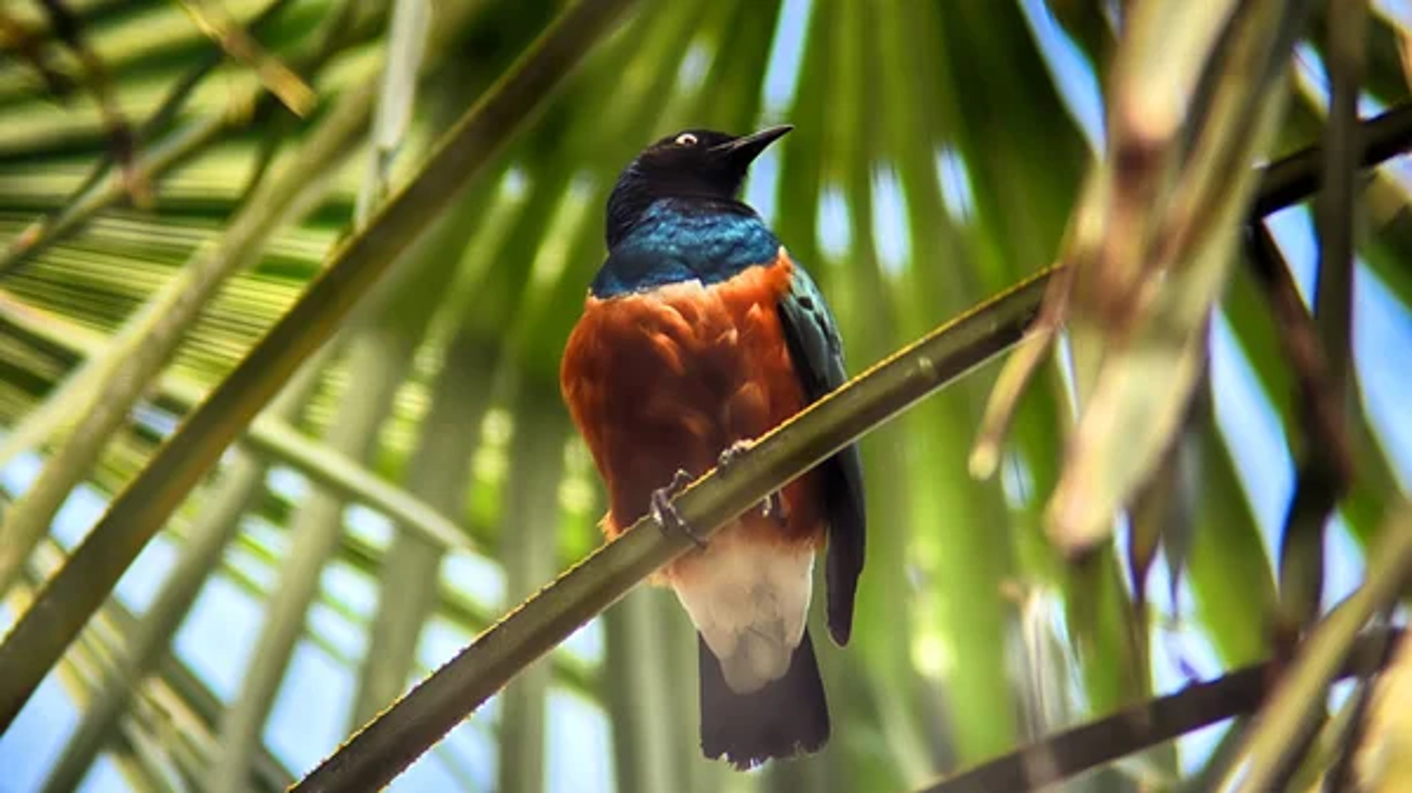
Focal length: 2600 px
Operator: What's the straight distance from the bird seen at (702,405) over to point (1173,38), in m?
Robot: Around 0.325 metres.
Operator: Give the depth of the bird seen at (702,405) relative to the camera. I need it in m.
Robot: Around 0.702 metres.
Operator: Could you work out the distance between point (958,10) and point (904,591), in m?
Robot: Around 0.156 metres.
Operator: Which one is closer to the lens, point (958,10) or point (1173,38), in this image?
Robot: Point (1173,38).
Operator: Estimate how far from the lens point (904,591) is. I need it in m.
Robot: Around 0.650 metres.
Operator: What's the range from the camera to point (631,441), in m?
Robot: Around 0.697 metres.
